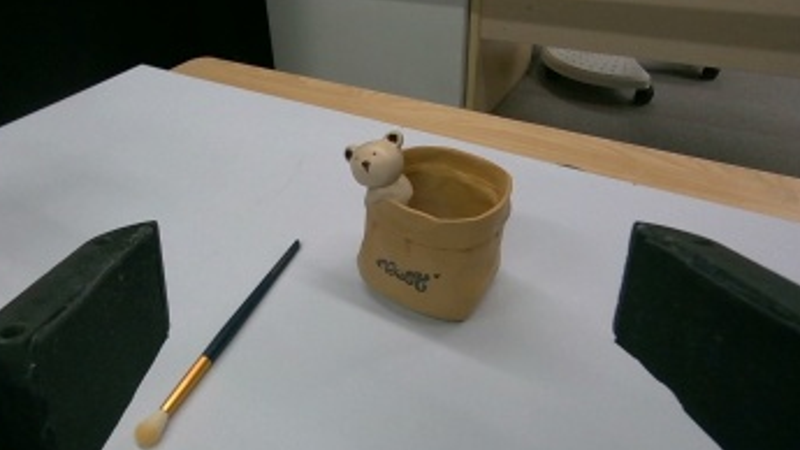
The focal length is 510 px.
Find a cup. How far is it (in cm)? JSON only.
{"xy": [437, 235], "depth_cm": 25.0}
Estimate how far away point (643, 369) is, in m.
0.25
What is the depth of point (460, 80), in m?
1.58
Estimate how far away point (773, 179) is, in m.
0.40
